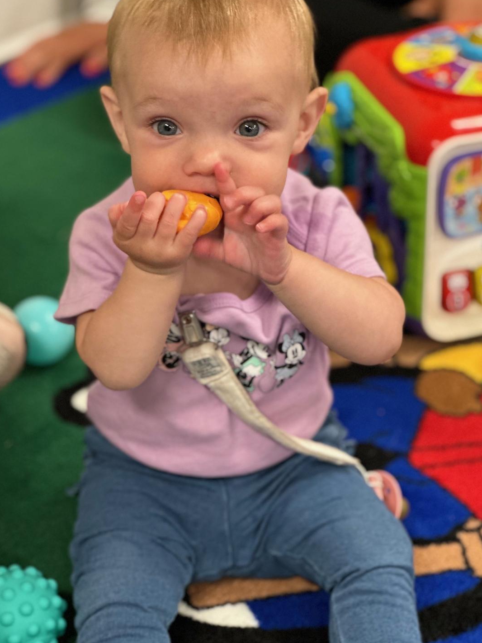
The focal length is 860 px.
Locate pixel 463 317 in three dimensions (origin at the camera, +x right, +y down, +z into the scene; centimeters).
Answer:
(30, -1, 117)

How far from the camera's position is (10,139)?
1.79 m

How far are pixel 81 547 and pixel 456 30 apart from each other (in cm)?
87

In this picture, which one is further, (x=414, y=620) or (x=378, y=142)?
(x=378, y=142)

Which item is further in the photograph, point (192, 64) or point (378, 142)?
point (378, 142)

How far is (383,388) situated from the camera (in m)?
1.08

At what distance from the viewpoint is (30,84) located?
2063 millimetres

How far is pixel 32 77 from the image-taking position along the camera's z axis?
2.10 metres

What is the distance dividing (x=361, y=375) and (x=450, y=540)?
28 cm

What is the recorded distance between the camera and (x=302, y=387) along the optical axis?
2.66 feet

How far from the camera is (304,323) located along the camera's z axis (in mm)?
697

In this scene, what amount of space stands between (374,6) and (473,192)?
0.58 metres

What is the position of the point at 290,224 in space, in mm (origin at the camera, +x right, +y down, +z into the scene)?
(44, -86, 759)

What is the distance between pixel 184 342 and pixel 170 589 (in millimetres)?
212

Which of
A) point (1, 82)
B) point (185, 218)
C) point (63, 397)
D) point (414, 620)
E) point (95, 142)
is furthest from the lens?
point (1, 82)

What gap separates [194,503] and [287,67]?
398mm

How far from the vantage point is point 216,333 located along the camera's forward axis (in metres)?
0.75

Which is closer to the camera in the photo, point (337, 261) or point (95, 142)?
point (337, 261)

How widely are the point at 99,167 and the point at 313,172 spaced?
484 mm

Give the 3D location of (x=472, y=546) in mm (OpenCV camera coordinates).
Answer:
(231, 224, 860)

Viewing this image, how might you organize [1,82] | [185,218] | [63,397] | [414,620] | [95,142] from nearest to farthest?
[185,218] < [414,620] < [63,397] < [95,142] < [1,82]

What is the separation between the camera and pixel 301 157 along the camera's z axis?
1.44 metres

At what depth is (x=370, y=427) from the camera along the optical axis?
102 cm
